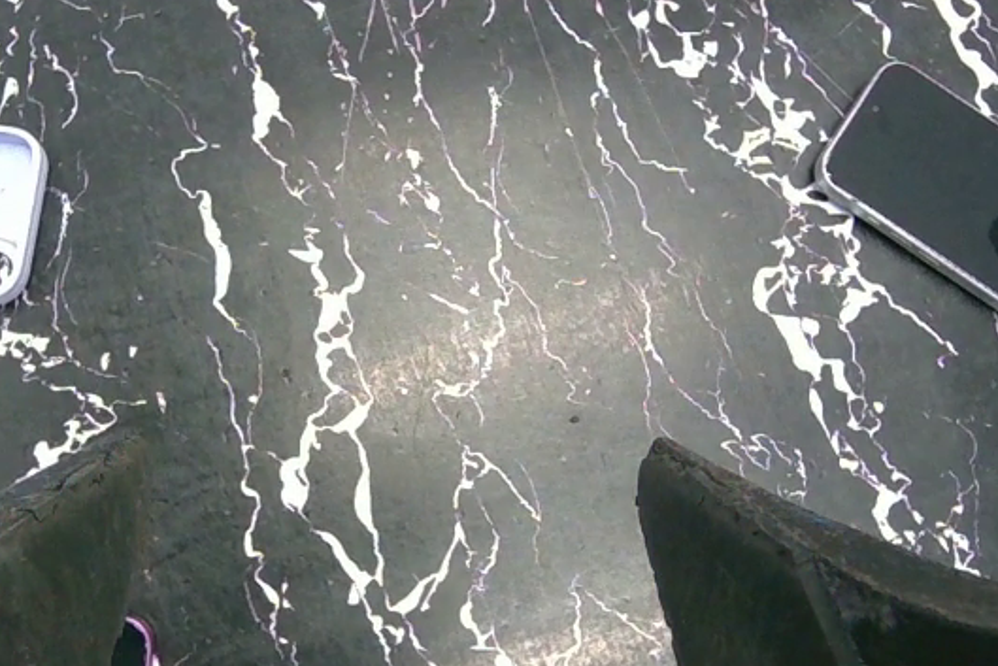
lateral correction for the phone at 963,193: right
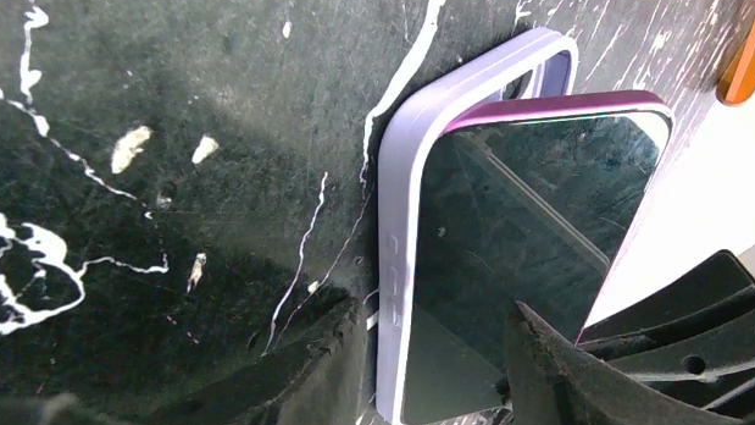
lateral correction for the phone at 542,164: right
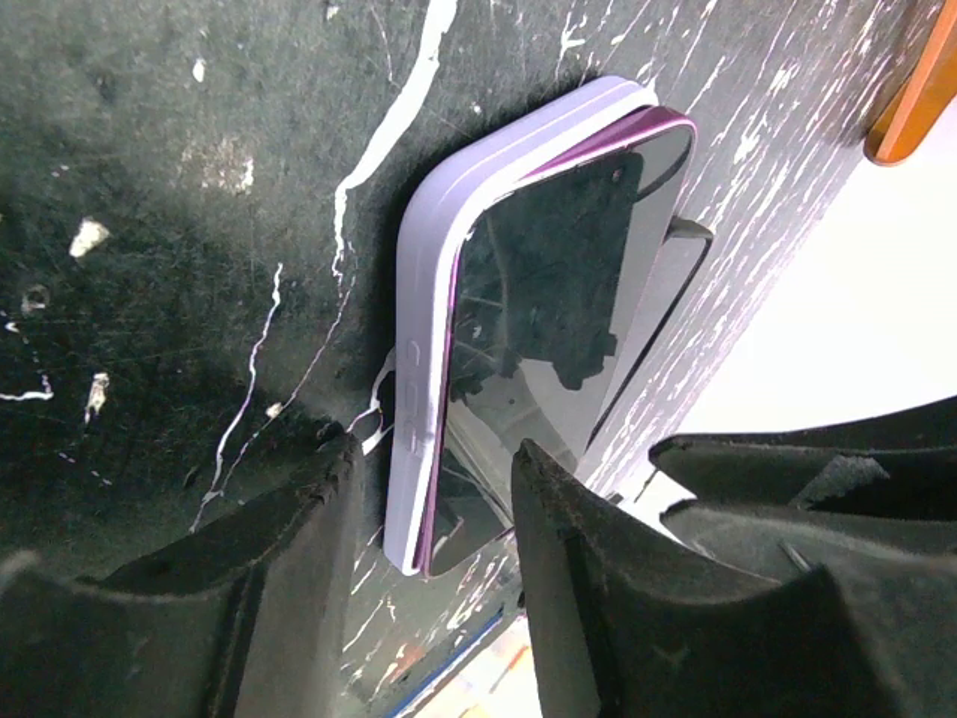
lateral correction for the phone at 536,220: right
